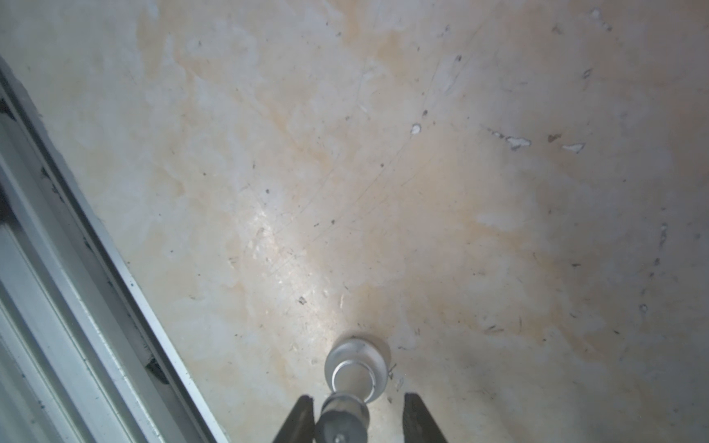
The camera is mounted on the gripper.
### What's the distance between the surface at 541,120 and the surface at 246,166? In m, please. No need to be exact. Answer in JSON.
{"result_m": 0.13}

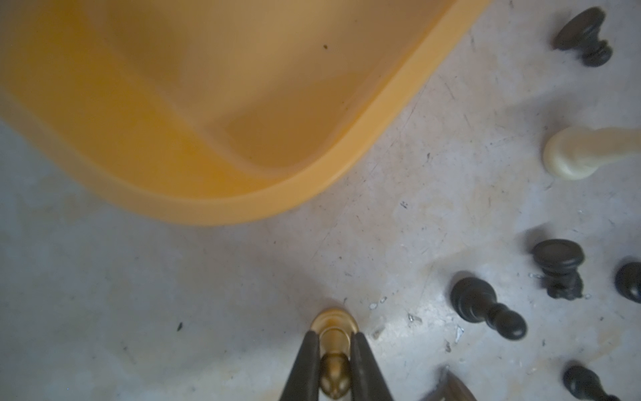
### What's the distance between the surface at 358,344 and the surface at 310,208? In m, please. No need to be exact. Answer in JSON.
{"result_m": 0.06}

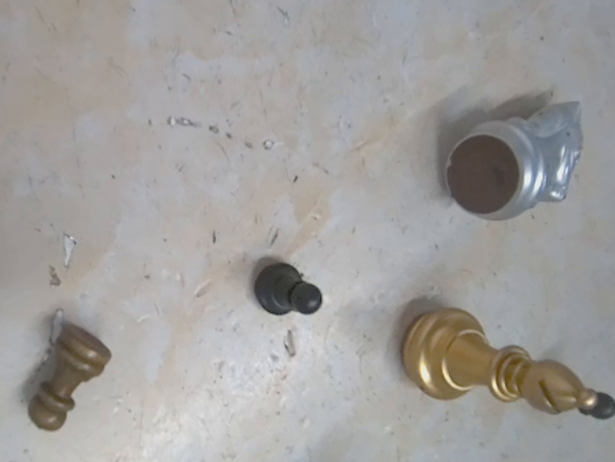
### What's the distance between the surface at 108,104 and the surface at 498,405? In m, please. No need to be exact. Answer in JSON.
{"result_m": 0.17}

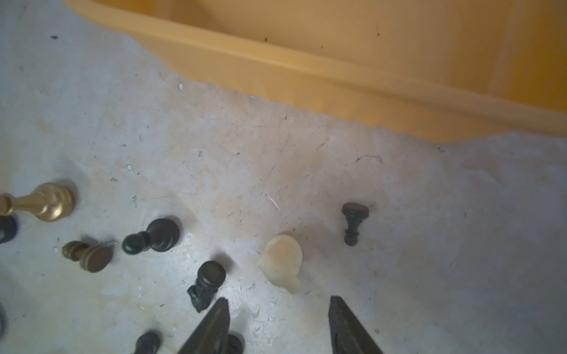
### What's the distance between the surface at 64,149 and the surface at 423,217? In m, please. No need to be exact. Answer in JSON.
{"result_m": 0.25}

